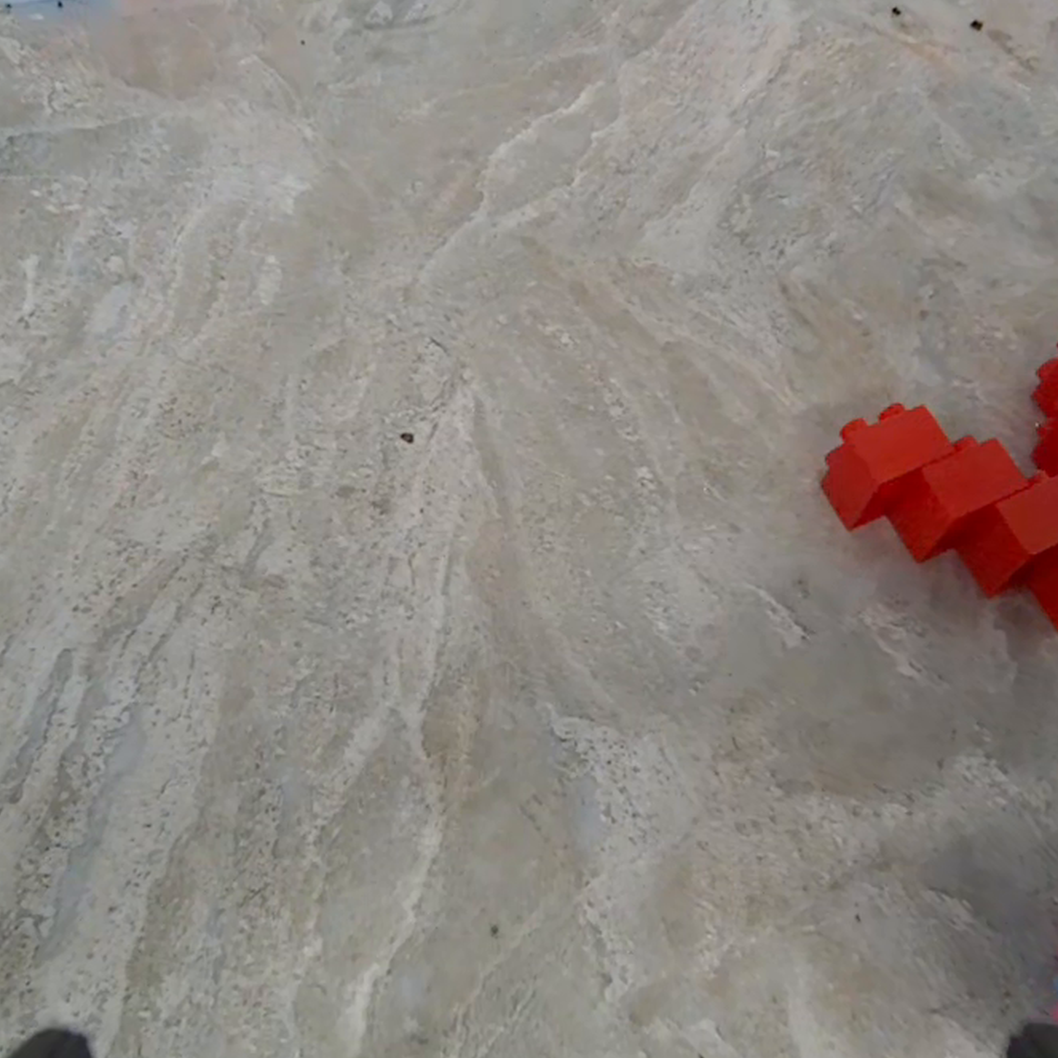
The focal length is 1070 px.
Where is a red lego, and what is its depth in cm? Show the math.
Pixel: (878, 457)
Edges: (830, 501), (928, 410)
Size in pixels = √((928 - 830)² + (501 - 410)²) = 134 px
True size ≈ 4.3 cm
Distance = focal length × true size / size in pixels = 1070 × 4.3 / 134 = 34.3 cm
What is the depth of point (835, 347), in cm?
41.0
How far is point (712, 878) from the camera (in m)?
0.310
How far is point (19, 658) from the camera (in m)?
0.322
